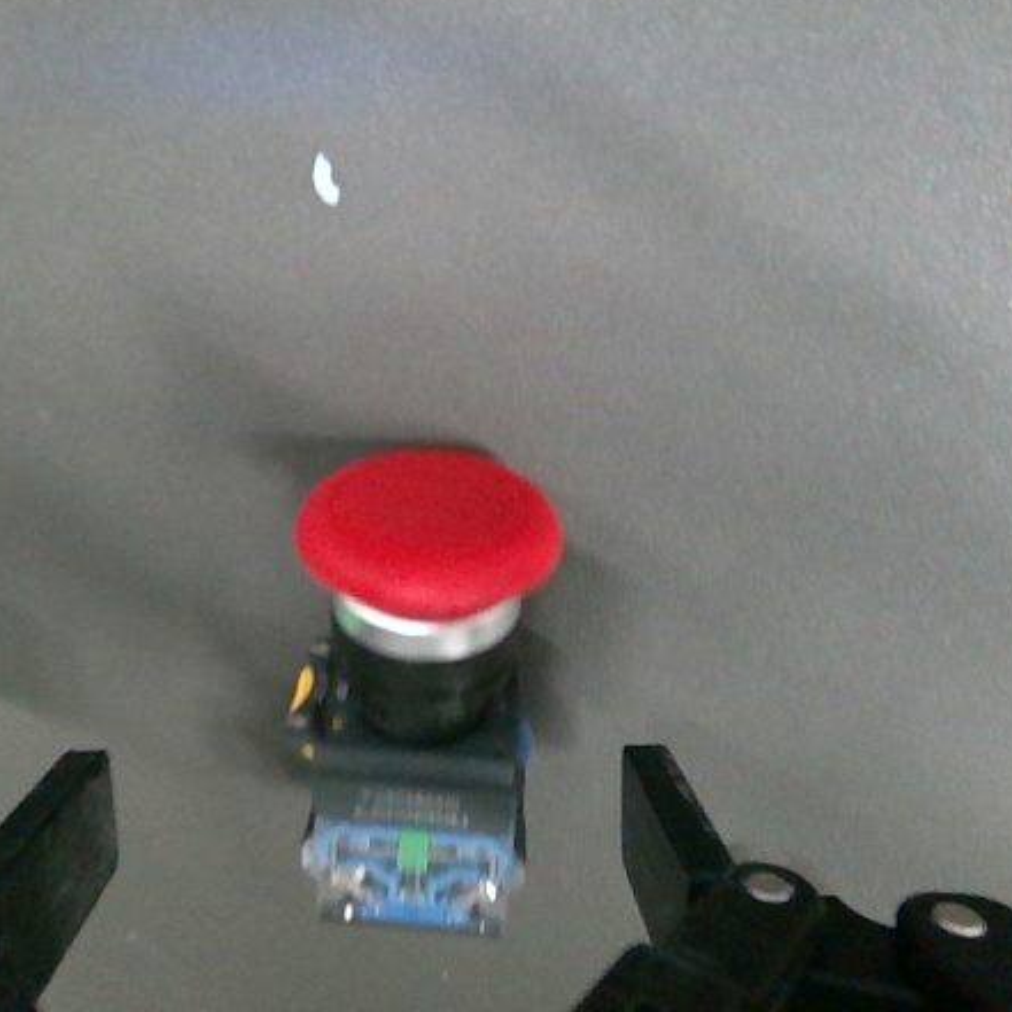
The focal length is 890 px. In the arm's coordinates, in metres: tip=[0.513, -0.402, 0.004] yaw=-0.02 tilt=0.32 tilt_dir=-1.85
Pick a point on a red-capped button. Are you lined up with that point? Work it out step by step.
Red-capped button: pixel (432, 535)
Spot straight below the gripper: (371, 807)
Offset right in the image: about 0.015 m
Offset up in the image: about 0.064 m
Image right, in the arm's axes = (cos(yaw), sin(yaw)) = (cos(-0.02), sin(-0.02)) = (1.000, -0.020)
Image up, in the arm's axes = (-sin(yaw), cos(yaw)) = (0.020, 1.000)
Move = offset right * image right + offset up * image up = 0.015 * (1.000, -0.020) + 0.064 * (0.020, 1.000) = (0.016, 0.064) m
Target = tip + move = (0.513, -0.402) + (0.016, 0.064) = (0.529, -0.338) m
Distance to move = sqrt(0.016^2 + 0.064^2) = 0.066 m
Lined up (within 0.02 m)? 0.066 >= 0.02, so no
